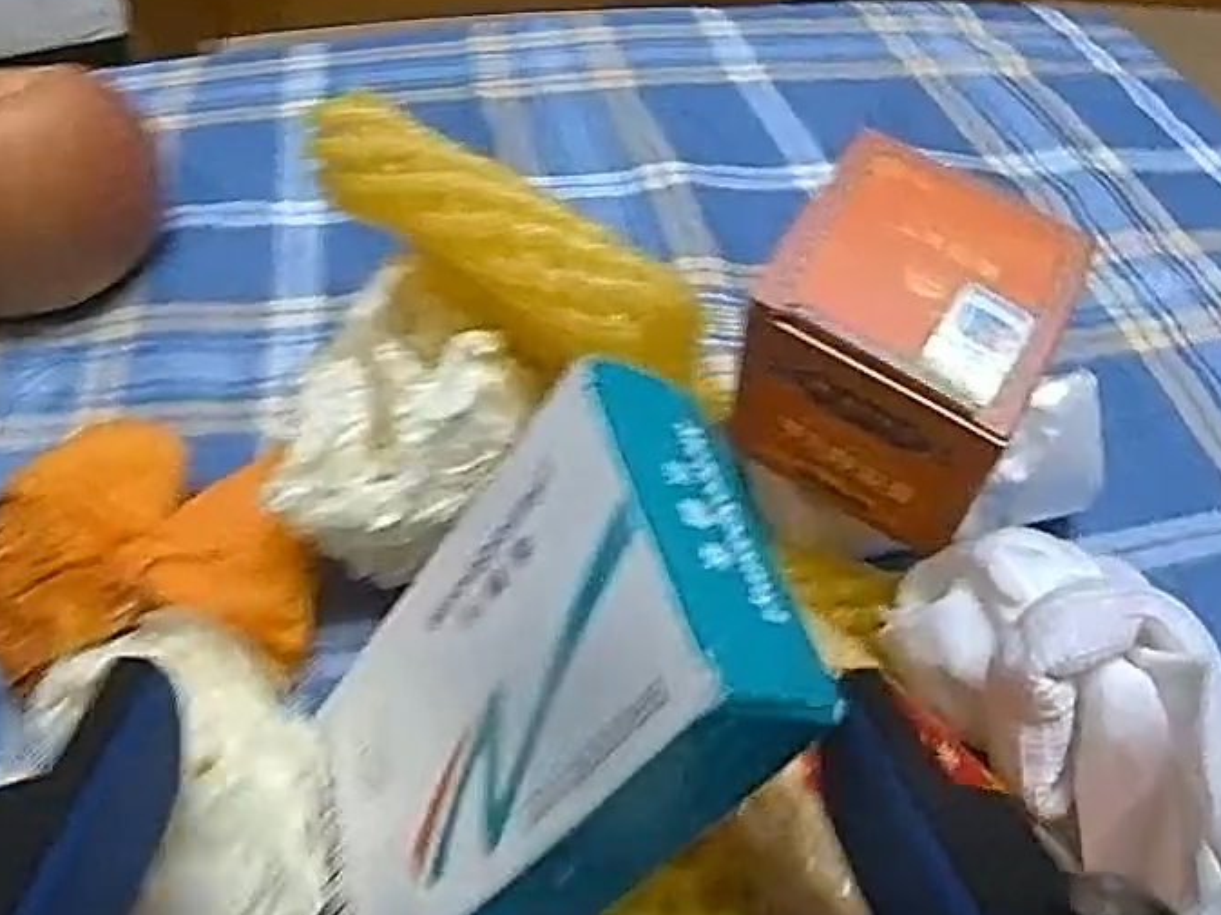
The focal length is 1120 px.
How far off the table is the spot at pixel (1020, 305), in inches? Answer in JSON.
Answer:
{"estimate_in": 3}
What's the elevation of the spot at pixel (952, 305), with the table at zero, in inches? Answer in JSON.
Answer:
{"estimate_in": 3}
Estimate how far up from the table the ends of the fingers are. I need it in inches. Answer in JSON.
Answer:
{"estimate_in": 2}
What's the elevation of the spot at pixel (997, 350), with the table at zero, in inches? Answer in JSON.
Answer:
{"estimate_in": 3}
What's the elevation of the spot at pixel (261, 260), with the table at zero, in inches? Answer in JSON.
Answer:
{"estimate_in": 0}
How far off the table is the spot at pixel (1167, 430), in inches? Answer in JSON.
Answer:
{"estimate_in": 0}
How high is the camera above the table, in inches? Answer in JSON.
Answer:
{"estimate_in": 6}
